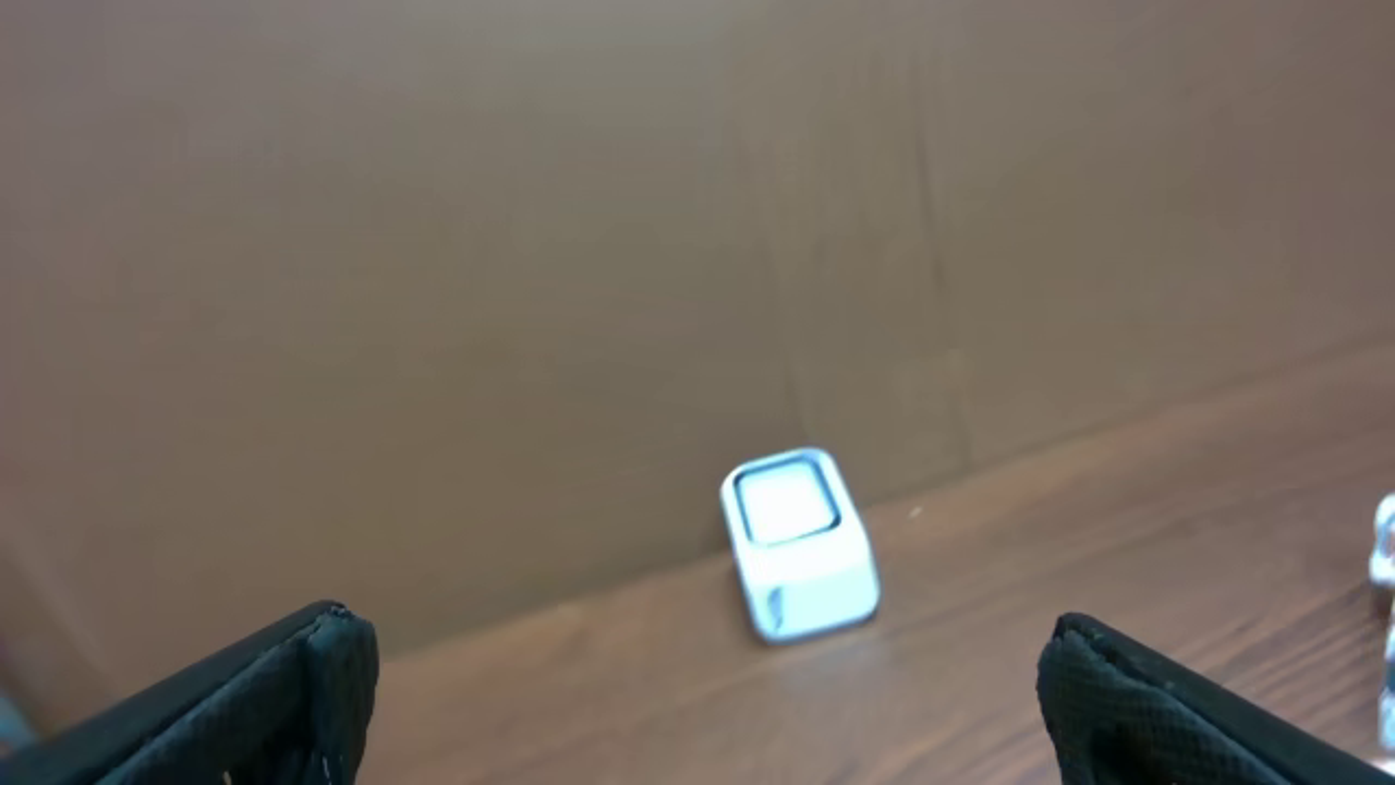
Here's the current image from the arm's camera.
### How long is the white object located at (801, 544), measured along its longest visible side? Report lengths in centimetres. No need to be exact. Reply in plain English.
Lengthwise, the white object located at (801, 544) comes in at around 14 centimeters.

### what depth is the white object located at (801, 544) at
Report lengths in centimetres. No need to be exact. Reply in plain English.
In camera coordinates, the white object located at (801, 544) has a depth of 50 centimeters.

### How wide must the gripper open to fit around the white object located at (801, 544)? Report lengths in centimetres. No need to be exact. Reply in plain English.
The white object located at (801, 544) is approximately 9 centimeters in width.

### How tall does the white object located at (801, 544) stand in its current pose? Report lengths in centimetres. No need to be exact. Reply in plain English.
The white object located at (801, 544) rises 9 centimeters from the table.

